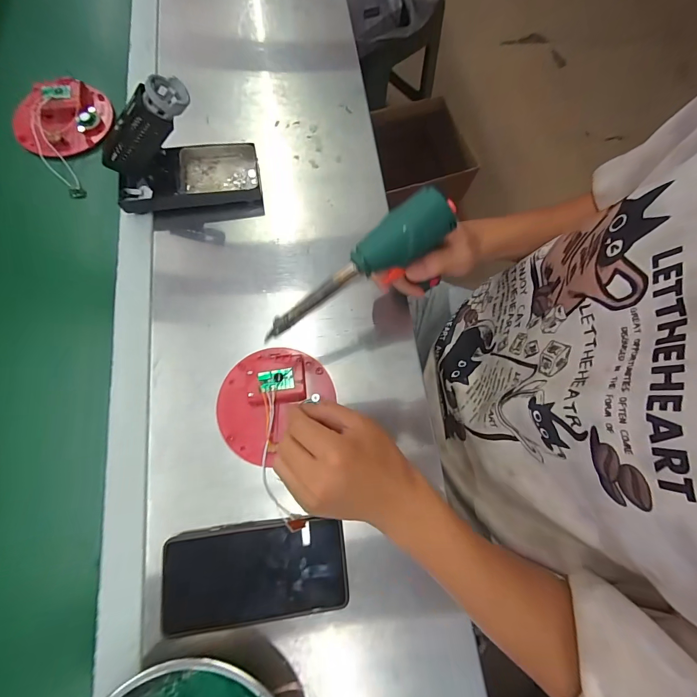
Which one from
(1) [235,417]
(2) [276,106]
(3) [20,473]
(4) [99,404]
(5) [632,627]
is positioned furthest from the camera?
(4) [99,404]

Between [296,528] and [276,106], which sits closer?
[296,528]

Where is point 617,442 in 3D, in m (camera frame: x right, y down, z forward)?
(0.167, 0.058, 0.218)

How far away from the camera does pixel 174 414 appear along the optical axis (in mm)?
371

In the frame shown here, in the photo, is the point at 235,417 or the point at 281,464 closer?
the point at 281,464

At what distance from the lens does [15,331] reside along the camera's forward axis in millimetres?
1059

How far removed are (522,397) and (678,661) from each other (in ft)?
0.566

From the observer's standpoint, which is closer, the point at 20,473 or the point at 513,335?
the point at 513,335

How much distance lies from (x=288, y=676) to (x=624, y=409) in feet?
1.154

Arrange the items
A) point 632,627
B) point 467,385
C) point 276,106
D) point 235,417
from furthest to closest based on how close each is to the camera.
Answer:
point 276,106 > point 467,385 > point 235,417 > point 632,627

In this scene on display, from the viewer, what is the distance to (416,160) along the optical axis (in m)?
1.071

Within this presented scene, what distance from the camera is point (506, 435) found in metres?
0.345

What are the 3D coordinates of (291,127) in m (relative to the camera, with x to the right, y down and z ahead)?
(-0.082, -0.313, 0.481)

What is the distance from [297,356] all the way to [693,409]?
12.00 inches

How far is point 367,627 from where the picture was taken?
335mm

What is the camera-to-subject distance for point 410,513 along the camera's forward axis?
295mm

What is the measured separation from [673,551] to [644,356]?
11.2 centimetres

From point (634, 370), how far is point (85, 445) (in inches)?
52.77

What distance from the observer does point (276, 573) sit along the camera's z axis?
0.324 meters

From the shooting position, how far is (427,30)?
0.997 m

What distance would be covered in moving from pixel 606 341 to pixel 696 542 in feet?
0.411

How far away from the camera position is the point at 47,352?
109.3cm

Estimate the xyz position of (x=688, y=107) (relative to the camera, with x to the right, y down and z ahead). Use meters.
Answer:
(0.299, -0.212, 0.299)
